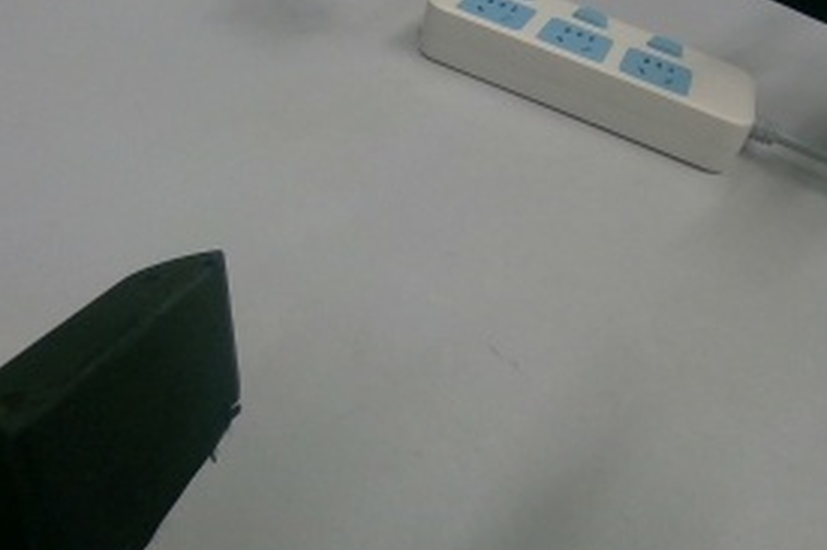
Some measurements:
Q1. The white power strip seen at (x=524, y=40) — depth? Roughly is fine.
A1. It's roughly 306 mm from the lens.

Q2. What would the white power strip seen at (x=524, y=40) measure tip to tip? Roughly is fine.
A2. Approximately 163 mm.

